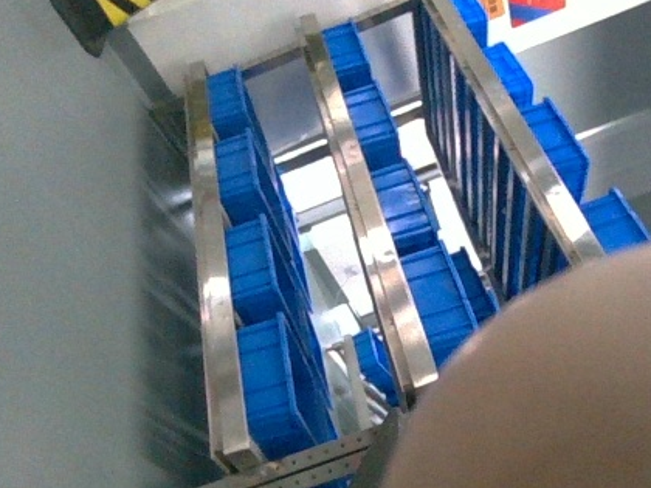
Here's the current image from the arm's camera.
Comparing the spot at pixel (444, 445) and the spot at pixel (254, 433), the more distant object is the spot at pixel (254, 433).
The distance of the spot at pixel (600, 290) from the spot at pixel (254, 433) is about 1757 mm.
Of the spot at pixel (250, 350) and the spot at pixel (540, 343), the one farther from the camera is the spot at pixel (250, 350).
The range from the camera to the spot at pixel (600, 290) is 68 mm.
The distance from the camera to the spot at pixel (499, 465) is 62 mm.
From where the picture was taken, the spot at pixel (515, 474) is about 61 mm away.
